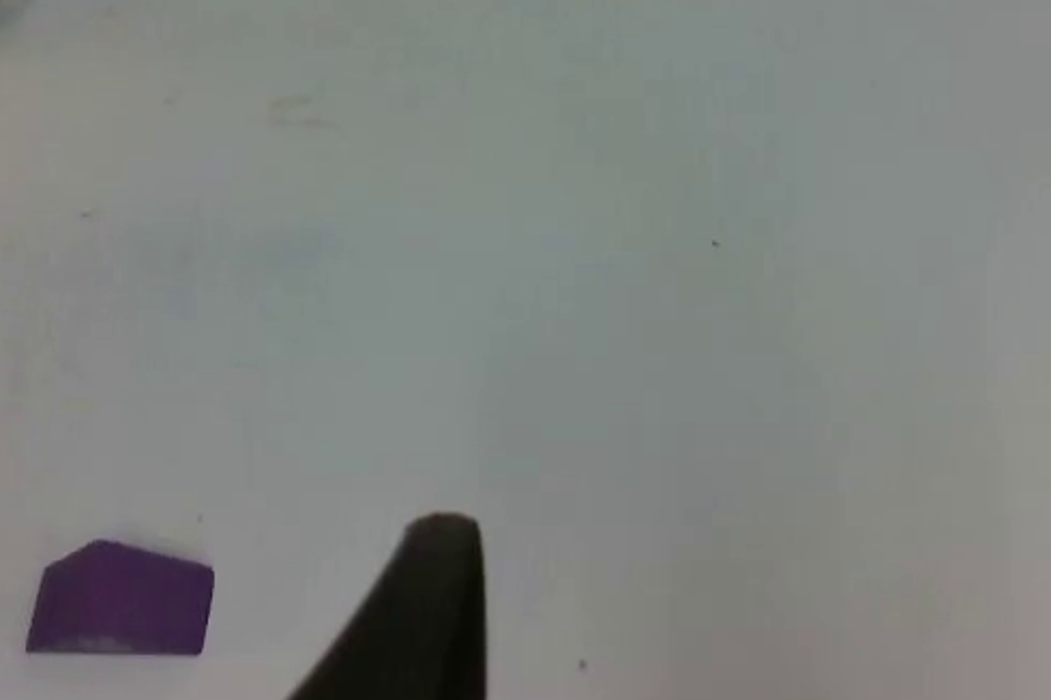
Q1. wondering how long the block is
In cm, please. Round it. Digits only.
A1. 6

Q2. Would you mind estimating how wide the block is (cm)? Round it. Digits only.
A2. 3

